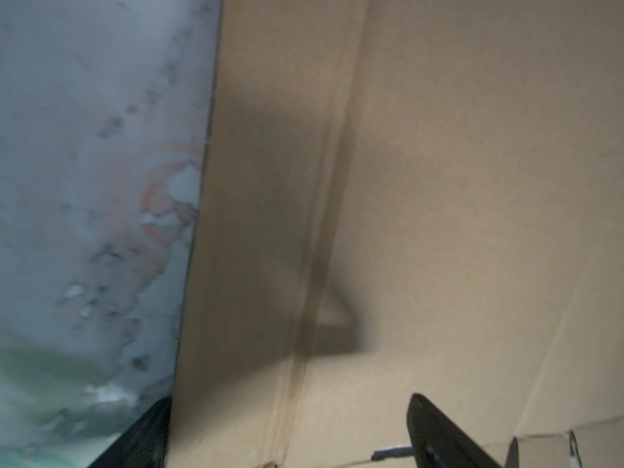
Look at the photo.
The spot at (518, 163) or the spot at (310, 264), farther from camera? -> the spot at (518, 163)
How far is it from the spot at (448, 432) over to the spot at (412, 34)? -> 11.3 centimeters
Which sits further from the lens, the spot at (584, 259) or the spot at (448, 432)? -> the spot at (584, 259)
